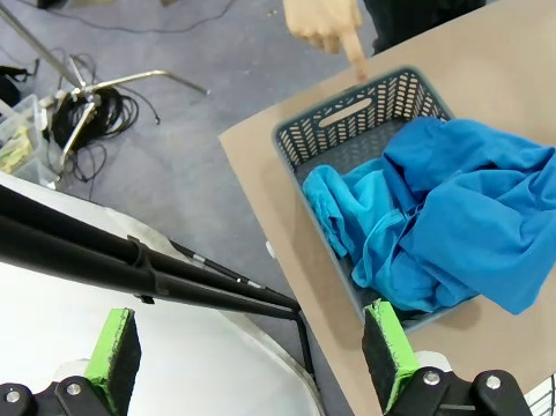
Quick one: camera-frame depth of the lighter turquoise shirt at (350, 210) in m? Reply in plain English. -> Close to 0.522 metres.
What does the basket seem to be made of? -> Grey plastic
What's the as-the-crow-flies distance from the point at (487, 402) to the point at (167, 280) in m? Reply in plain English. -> Close to 0.366 metres.
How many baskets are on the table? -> There is one basket on the table.
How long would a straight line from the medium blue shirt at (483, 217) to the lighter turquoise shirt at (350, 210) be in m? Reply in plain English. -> Estimated: 0.189 metres.
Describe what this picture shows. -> A gripper with bright green on its fingers is near a tan table where a person's hand points at a grey basket holding blue and turquoise cloth, with cables and a metal stand on the floor nearby.
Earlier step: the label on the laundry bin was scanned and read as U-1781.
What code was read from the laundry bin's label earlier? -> U-1781
